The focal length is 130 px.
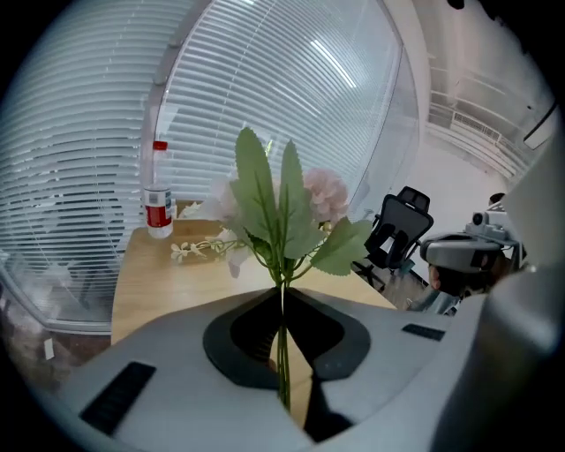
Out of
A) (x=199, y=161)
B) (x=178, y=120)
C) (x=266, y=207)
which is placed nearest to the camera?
(x=266, y=207)

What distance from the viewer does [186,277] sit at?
0.738ft

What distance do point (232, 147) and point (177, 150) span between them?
153mm

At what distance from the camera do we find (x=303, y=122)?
1.347 feet

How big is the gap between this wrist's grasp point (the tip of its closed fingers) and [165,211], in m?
0.33

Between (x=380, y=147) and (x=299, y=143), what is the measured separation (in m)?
0.80

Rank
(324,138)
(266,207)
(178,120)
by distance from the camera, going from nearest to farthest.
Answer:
1. (266,207)
2. (178,120)
3. (324,138)

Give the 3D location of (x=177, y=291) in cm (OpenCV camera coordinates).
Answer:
(-19.1, 12.3, 19.2)

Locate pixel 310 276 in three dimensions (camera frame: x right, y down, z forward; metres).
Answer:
(0.079, 0.144, 0.350)

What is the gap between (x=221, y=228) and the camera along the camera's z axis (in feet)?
1.00

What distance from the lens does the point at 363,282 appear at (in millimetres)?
388

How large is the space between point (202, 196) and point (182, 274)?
0.24m

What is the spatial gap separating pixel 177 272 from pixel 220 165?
11.90 inches

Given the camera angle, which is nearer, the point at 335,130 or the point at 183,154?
the point at 183,154

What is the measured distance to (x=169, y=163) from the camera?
267 millimetres

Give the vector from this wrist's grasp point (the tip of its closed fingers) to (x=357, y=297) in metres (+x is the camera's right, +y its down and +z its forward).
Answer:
(0.205, 0.152, 0.210)

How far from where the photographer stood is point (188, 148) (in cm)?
27.6

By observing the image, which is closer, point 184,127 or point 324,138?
point 184,127

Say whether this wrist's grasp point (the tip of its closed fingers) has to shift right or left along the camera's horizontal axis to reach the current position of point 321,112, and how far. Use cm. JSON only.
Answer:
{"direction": "right", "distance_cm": 14.9}

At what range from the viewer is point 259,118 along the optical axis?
33.3 centimetres

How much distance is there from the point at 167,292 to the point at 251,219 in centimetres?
24.0

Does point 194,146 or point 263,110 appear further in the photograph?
point 263,110

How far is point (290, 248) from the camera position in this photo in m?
0.10

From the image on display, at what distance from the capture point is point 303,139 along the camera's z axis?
1.477ft

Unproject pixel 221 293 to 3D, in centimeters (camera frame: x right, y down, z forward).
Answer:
(-11.7, 13.3, 22.6)

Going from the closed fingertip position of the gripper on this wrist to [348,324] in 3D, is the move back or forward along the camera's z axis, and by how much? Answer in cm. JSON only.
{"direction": "back", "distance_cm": 5.4}

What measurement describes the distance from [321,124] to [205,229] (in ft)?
1.84
